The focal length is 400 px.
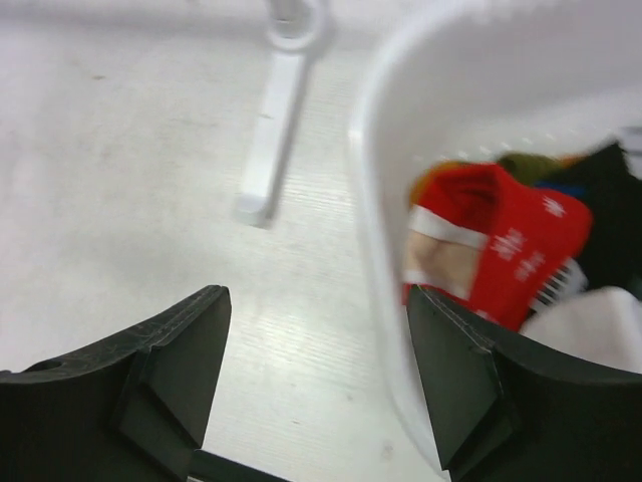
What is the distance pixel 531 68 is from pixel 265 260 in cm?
26.7

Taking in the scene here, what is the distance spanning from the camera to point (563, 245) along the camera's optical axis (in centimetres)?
21.9

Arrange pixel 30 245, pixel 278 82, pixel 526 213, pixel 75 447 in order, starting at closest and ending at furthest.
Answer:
pixel 75 447, pixel 526 213, pixel 278 82, pixel 30 245

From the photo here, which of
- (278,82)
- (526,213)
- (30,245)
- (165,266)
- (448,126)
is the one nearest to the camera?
(526,213)

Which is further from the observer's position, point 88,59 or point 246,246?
point 88,59

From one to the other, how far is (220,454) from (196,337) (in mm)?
331

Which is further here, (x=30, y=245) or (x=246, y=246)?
(x=30, y=245)

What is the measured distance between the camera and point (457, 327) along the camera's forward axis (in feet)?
0.324

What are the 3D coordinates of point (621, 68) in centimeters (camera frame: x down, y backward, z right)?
(-13.0, -29.7, 23.0)

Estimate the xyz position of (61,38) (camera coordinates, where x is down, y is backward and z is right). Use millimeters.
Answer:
(-220, -428, -282)

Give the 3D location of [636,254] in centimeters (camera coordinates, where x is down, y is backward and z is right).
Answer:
(0.9, -22.9, 18.7)

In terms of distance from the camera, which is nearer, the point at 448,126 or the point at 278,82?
the point at 448,126

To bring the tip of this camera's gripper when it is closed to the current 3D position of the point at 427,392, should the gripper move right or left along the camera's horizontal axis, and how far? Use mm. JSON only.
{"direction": "right", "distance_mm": 38}

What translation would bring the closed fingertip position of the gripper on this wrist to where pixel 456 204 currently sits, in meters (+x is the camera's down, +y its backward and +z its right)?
(-0.041, -0.099, 0.090)

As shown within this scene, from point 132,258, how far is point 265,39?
0.257 metres

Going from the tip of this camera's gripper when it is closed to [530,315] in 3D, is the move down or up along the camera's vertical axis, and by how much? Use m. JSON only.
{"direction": "down", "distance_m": 0.031}

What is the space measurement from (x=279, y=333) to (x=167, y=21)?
0.337m

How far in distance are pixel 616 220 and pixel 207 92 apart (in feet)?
1.169

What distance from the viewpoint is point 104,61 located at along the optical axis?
41.7cm

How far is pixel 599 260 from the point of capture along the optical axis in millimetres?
238

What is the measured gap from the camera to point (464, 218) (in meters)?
0.251

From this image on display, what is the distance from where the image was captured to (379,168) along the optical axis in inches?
9.00

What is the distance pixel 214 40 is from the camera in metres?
0.392

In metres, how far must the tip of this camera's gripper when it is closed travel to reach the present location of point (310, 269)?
0.220

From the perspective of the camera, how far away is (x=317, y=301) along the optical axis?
367mm

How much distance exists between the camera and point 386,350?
21.4cm

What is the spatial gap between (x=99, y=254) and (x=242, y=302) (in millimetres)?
167
